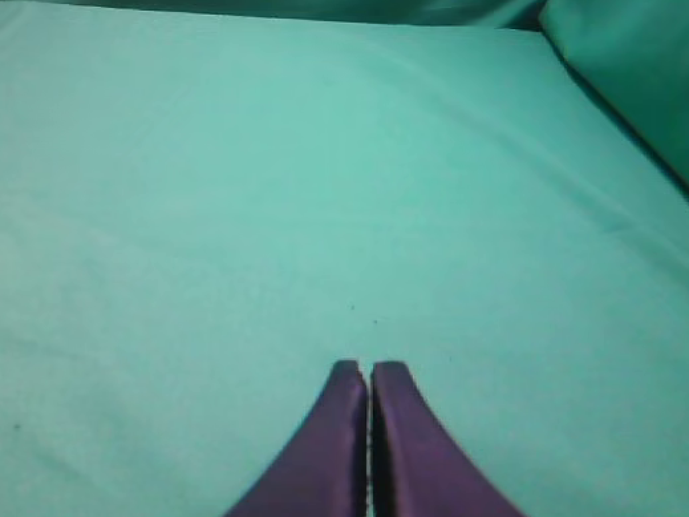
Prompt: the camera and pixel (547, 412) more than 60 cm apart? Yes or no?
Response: no

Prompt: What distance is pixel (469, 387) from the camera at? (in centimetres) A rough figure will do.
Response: Somewhere near 29 cm.

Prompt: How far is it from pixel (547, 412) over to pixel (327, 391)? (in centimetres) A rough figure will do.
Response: Straight line: 21 cm.

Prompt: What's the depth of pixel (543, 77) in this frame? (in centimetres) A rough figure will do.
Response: That's 57 cm.

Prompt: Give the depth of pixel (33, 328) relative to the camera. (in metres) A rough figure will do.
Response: It's roughly 0.31 m from the lens.

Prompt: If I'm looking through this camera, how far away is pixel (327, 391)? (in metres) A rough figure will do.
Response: Somewhere near 0.10 m.

